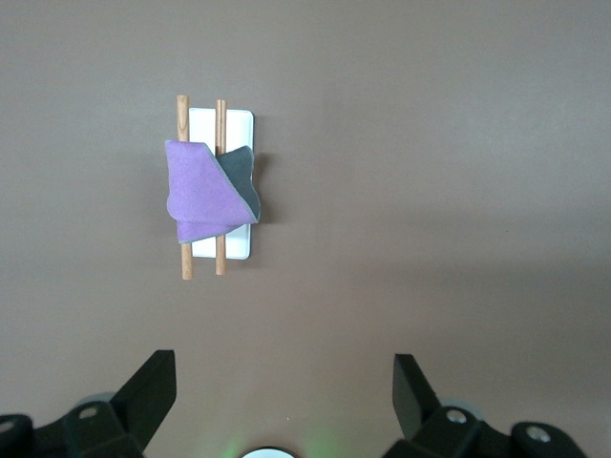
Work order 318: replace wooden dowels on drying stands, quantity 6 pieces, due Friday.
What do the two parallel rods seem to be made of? Wood
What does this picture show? A purple and grey cloth draped over two wooden rods above a white base, on a plain greyish surface, with black gripper fingers at the bottom edge.
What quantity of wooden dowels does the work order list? 6 pieces
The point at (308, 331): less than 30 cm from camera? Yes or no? No.
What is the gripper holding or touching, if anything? Nothing
